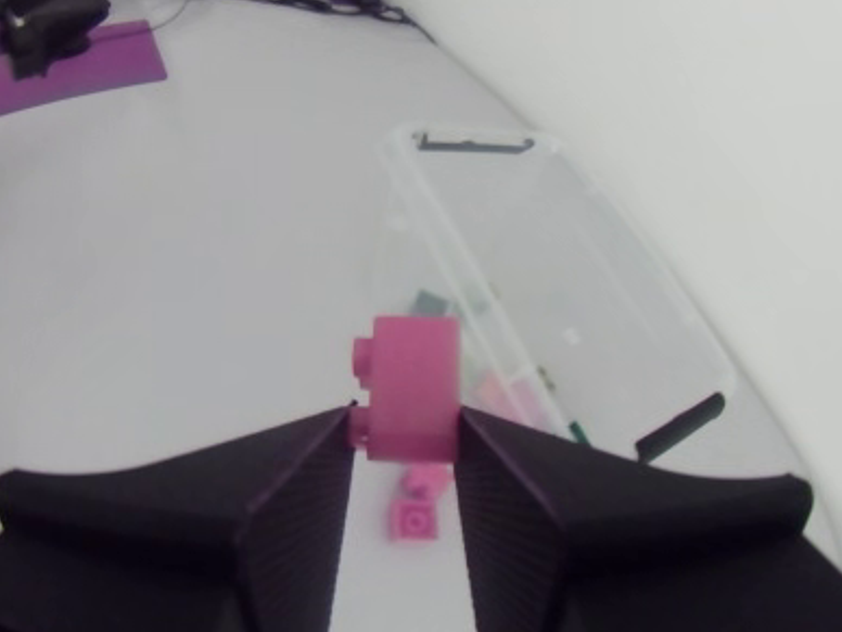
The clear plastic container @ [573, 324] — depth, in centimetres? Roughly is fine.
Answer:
54
